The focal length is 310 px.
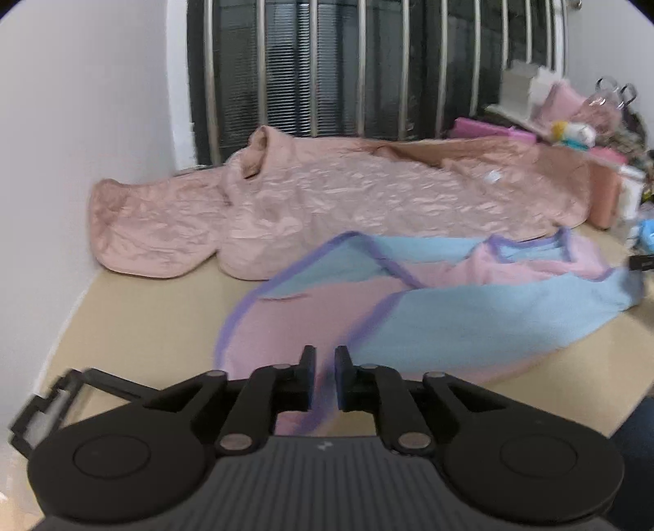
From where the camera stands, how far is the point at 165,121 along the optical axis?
2.178 ft

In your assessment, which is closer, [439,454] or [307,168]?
[439,454]

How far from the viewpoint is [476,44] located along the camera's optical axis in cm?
67.9

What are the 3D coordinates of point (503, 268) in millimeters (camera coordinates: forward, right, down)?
(308, 201, -13)

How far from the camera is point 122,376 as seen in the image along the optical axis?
0.652 ft

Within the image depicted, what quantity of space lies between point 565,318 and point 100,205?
1.890ft

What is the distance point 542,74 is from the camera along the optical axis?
59.5 cm

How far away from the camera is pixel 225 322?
0.818ft

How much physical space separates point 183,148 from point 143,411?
2.958ft

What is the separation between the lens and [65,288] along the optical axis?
252 millimetres

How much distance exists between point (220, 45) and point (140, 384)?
85.1 cm

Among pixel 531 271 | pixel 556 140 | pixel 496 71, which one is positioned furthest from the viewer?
pixel 496 71

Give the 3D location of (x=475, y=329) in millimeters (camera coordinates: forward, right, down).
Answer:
(236, 126, 42)

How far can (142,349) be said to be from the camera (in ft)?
0.74

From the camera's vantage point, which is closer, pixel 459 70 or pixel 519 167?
pixel 519 167

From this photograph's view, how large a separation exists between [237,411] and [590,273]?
462 millimetres

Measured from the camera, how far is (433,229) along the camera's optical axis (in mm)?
390

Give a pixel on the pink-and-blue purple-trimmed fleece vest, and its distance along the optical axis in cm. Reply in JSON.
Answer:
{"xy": [470, 319], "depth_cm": 24.7}
